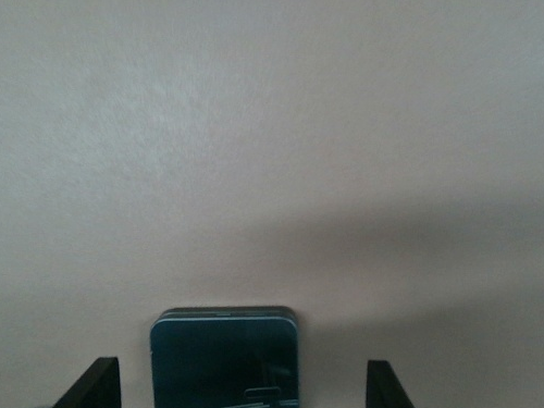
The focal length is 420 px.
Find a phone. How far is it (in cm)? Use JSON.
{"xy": [224, 362], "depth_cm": 20.4}
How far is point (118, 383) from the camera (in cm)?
15.2
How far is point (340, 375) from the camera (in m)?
0.220
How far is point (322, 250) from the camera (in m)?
0.214
